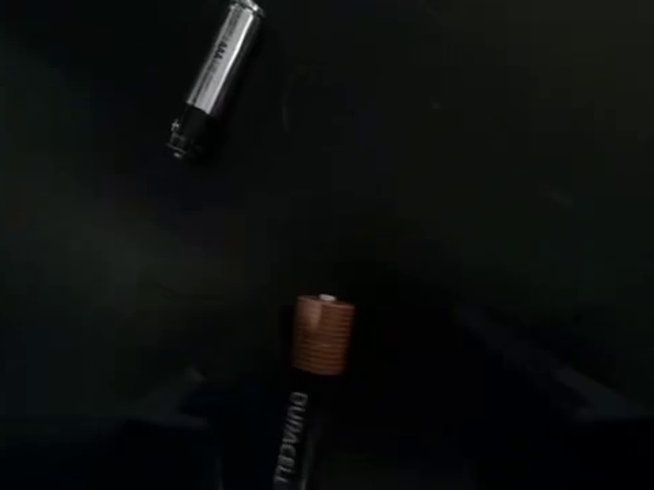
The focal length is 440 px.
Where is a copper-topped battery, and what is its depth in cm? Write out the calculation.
Location: (324, 313)
Opposite edges: (320, 374), (326, 296)
Span in the image = sqrt((326 - 320)^2 + (374 - 296)^2) = 78 px
Real span ≈ 1.7 cm
Depth = focal length * real span / span in the image = 440 * 1.7 / 78 = 9.6 cm
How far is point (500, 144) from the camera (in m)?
0.10
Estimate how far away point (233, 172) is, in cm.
10.6
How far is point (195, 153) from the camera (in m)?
0.11
